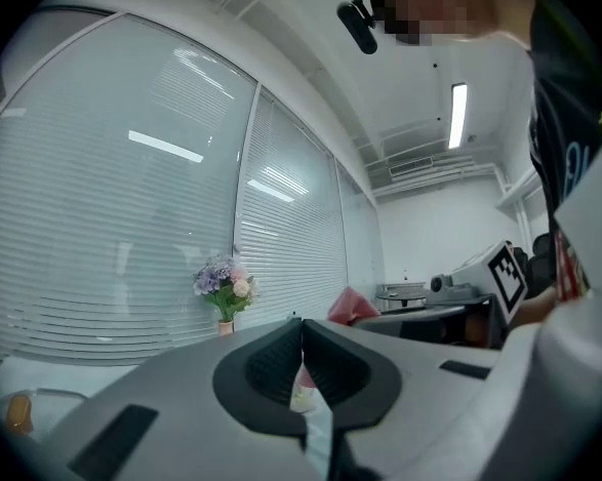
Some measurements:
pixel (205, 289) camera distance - 0.363m
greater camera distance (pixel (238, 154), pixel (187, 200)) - Pixel (238, 154)
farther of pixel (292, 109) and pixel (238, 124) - Pixel (292, 109)
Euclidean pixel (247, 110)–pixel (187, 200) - 0.683m
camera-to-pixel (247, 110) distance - 0.729m
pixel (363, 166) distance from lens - 2.887m
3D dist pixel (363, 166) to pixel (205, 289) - 3.384m
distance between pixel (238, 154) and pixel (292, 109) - 0.848m
